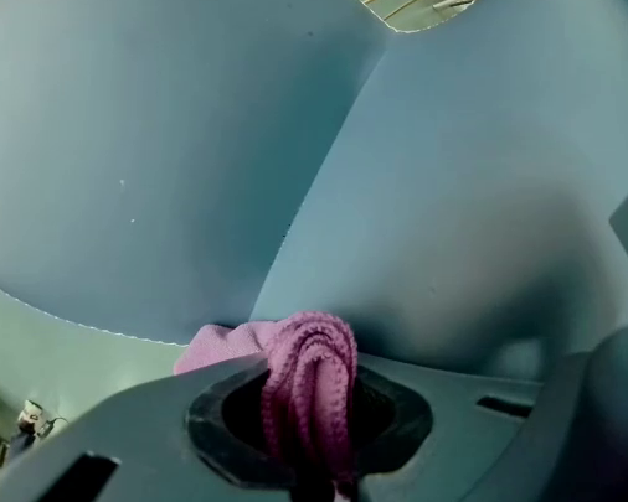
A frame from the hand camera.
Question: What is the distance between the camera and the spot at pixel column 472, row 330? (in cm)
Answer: 7.1 centimeters.

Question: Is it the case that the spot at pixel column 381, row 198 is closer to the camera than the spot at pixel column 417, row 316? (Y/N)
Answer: N.

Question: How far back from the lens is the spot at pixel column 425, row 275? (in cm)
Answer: 8.9 centimeters.

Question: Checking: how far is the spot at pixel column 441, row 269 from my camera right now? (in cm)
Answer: 8.5 centimeters.

